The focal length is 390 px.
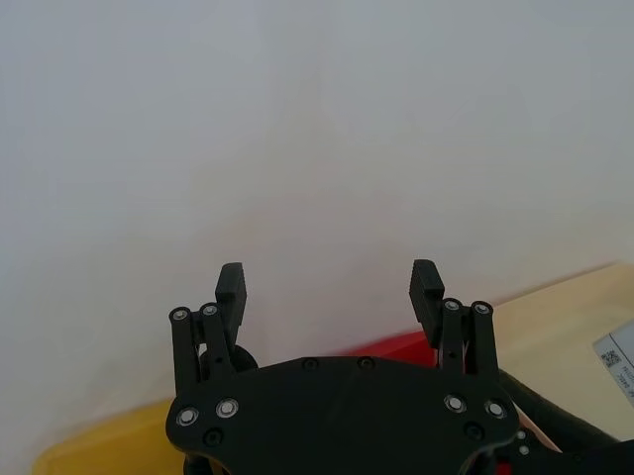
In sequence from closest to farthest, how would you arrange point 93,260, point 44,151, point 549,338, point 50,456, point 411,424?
point 411,424, point 44,151, point 93,260, point 50,456, point 549,338

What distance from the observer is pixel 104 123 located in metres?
0.205

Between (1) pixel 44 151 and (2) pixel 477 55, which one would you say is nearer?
(1) pixel 44 151

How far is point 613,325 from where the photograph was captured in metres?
0.553

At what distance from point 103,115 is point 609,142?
1.460ft

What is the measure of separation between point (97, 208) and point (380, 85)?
191 mm

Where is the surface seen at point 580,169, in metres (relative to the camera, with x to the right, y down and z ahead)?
(0.266, -0.070, 0.390)

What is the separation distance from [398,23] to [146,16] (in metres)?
0.144

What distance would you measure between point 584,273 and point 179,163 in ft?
1.768

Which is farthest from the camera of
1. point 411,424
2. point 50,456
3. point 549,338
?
point 549,338

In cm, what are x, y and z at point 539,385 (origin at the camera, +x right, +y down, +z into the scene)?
(26.6, 17.5, 46.0)

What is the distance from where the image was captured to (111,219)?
233 mm

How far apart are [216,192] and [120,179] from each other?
5.5 cm

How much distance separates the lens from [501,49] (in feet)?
0.901

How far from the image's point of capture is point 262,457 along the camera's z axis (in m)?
0.095

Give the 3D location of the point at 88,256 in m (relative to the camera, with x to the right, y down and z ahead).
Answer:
(-0.141, 0.011, 0.240)

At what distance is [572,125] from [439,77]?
16.7cm

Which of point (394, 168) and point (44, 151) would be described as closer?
point (44, 151)

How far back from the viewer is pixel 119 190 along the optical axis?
226mm

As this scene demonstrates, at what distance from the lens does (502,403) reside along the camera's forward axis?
10.9cm

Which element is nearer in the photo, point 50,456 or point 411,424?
point 411,424

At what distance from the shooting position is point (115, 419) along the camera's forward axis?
0.324 m

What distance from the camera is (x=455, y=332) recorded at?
5.73 inches
